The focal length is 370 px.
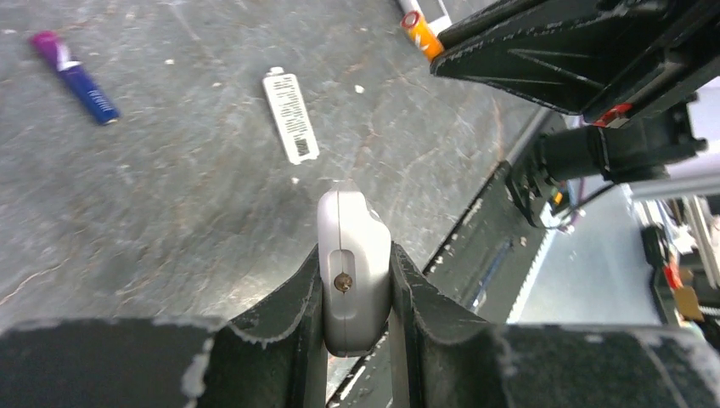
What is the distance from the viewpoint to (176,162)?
0.640 ft

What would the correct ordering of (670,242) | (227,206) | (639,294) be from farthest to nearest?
(670,242) → (639,294) → (227,206)

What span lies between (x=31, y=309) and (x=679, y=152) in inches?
19.27

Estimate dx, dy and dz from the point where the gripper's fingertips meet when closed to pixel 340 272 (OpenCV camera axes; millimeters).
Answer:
(-5, -1, -49)

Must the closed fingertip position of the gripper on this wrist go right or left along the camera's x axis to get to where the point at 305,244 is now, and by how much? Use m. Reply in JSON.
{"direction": "left", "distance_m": 0.037}

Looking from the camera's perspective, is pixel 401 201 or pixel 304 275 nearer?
pixel 304 275

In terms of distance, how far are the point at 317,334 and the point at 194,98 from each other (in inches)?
6.67

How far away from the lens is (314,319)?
8.7 centimetres

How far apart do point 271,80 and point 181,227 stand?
10.5 centimetres

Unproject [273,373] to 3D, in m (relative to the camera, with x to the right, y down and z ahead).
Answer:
(-0.013, 0.023, 0.050)

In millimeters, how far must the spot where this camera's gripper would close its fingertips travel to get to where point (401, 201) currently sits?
158

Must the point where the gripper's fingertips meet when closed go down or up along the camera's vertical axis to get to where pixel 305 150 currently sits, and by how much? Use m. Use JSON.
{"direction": "up", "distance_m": 0.055}

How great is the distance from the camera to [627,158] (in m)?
0.372

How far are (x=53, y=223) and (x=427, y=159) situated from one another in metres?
0.264

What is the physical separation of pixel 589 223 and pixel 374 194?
0.435 meters

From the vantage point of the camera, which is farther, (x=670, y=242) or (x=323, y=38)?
(x=670, y=242)

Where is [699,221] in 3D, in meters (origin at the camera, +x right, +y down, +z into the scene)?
(0.990, 0.051, 1.074)

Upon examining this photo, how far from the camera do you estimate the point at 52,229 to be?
0.159 metres

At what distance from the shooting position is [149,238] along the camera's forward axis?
0.182 meters

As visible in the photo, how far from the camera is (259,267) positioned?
0.217m

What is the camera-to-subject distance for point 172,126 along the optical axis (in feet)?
0.644

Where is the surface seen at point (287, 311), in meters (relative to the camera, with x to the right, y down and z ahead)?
(-0.017, 0.024, 0.081)

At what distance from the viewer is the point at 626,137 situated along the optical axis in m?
0.373

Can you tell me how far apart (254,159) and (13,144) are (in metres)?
0.108

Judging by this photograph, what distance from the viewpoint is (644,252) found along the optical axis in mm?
728

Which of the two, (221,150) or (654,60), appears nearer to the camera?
(654,60)

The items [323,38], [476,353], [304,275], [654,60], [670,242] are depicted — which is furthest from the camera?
[670,242]
